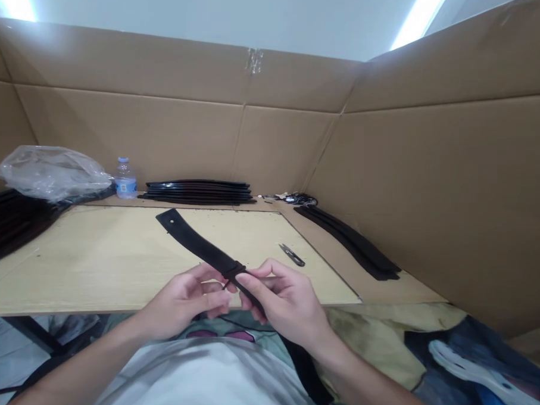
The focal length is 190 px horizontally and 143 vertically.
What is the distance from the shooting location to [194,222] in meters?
0.548

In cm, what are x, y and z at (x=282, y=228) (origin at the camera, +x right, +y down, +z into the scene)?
(3.4, 11.0, 63.0)

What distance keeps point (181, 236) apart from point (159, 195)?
1.778 ft

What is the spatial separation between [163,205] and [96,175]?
0.241 meters

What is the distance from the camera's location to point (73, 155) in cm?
39.8

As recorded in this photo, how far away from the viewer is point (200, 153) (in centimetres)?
69.8

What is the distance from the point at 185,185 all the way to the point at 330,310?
722 mm

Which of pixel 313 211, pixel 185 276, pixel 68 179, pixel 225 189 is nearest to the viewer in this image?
pixel 185 276

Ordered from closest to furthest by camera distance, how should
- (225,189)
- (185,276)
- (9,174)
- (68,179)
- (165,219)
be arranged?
1. (165,219)
2. (185,276)
3. (9,174)
4. (68,179)
5. (225,189)

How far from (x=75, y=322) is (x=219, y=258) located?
109.9cm

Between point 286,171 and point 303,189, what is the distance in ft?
0.465

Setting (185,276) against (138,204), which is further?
(138,204)

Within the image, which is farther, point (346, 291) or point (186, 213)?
point (186, 213)

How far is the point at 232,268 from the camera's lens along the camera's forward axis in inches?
8.56

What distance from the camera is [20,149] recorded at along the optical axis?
309 mm

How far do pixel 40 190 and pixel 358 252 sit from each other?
88.4 cm

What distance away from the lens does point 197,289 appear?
0.233 metres

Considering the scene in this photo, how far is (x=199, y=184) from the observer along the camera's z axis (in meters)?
0.703

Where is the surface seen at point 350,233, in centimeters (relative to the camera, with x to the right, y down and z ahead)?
(23.5, 12.9, 68.4)

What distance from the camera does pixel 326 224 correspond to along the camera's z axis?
0.725 m

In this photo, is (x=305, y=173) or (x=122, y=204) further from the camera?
(x=305, y=173)

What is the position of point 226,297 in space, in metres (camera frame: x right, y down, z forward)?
(-0.046, 0.141, 0.202)

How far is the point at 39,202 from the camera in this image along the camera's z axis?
378 mm
